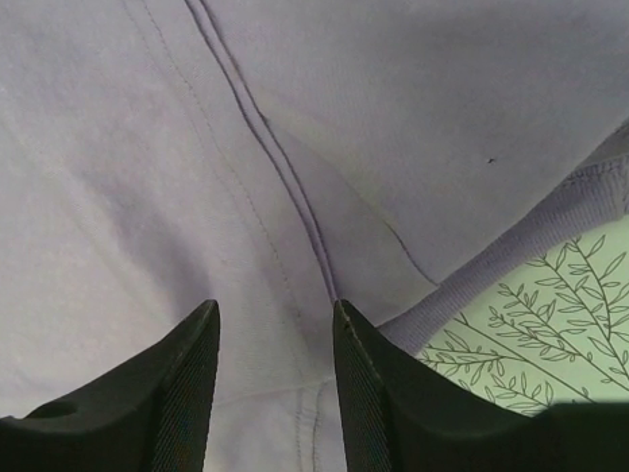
Q1. What depth does the camera see the spot at pixel column 209, row 58 at? Use m. Digits only.
A1. 0.16

Q2. Of the two, the spot at pixel column 593, row 386 and the spot at pixel column 454, row 109, which one is farther back?
A2. spot at pixel column 593, row 386

Q3. Which object lies further away from the lens, the spot at pixel column 446, row 153 or the spot at pixel column 205, row 213?
A3. spot at pixel column 205, row 213

Q4. Looking at this photo, what's the depth of the spot at pixel column 166, row 0? Use m. Digits only.
A4. 0.16

